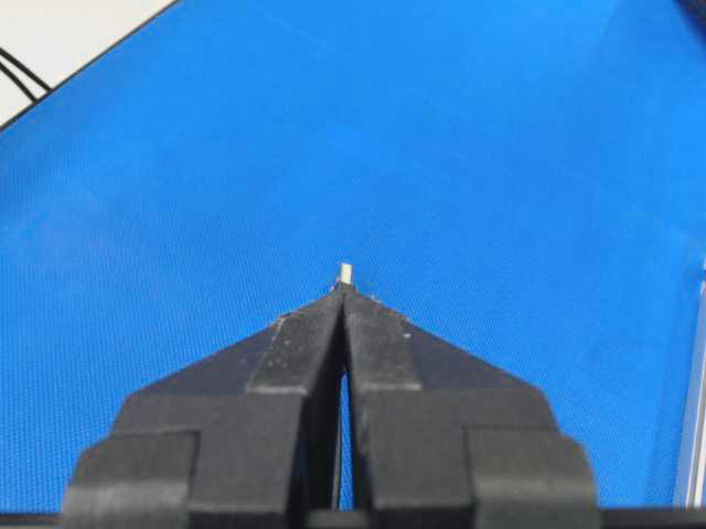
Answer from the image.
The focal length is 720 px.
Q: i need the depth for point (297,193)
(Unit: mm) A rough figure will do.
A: Somewhere near 296mm.
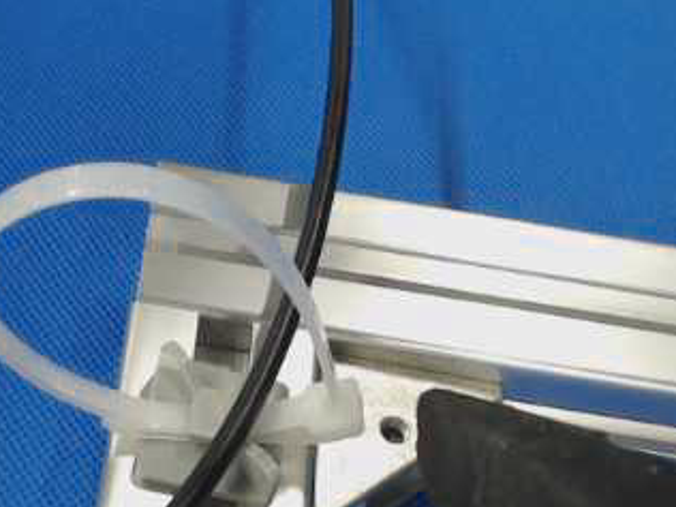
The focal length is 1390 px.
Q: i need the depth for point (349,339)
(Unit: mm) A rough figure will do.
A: Somewhere near 206mm.
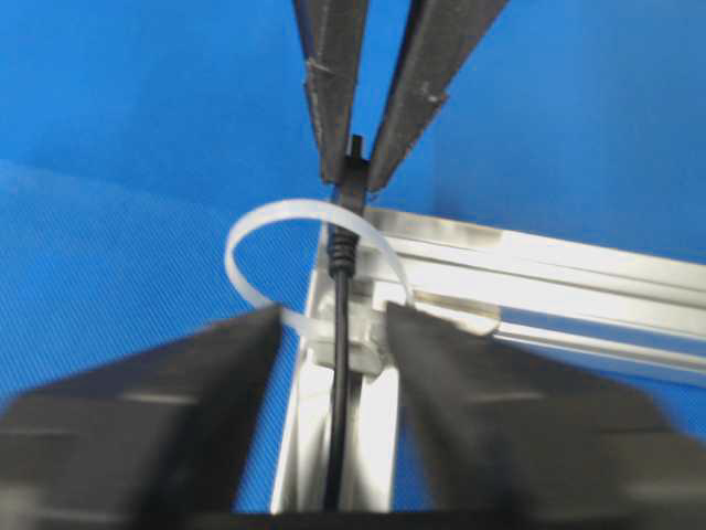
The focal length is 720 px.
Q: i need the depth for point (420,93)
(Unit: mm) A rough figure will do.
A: Somewhere near 146mm.
